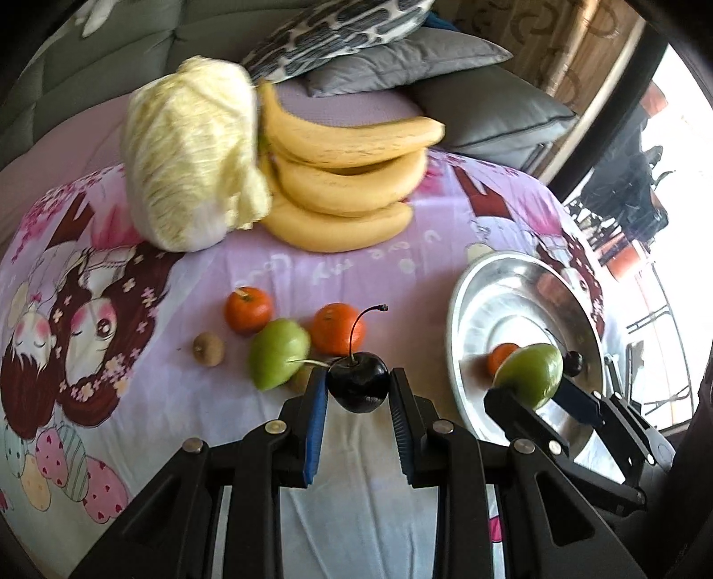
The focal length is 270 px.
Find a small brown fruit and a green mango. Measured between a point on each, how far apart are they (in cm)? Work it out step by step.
Small brown fruit: pixel (207, 348), depth ≈ 17.5 cm
Green mango: pixel (279, 352), depth ≈ 17.4 cm
Difference in the image plane ≈ 5.6 cm
Depth difference = 17.5 − 17.4 = 0.1 cm
Distance = √(difference in the image plane² + depth difference²) = √(5.6² + 0.1²) = 5.6 cm
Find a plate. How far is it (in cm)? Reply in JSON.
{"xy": [526, 285], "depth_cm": 27.5}
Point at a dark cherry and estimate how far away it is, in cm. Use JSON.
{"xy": [359, 386], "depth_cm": 11.4}
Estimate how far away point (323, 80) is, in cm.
37.6
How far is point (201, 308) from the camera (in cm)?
20.4
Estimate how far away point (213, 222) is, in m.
0.187
